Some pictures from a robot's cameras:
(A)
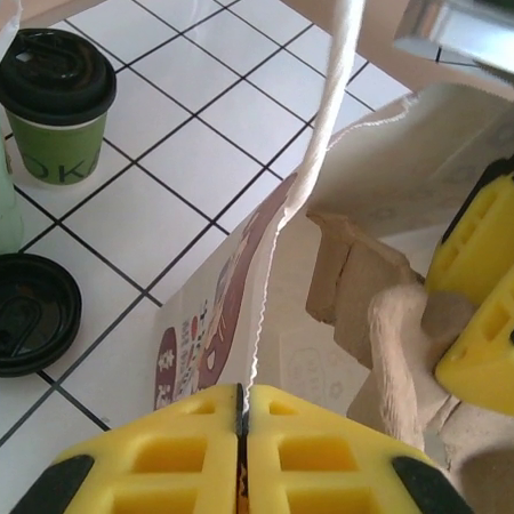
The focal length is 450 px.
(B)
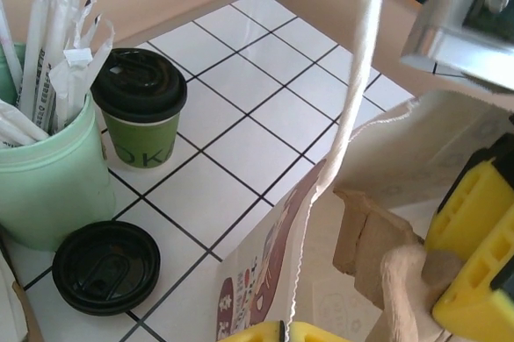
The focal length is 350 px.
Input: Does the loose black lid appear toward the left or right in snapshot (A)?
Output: left
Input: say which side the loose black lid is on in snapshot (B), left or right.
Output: left
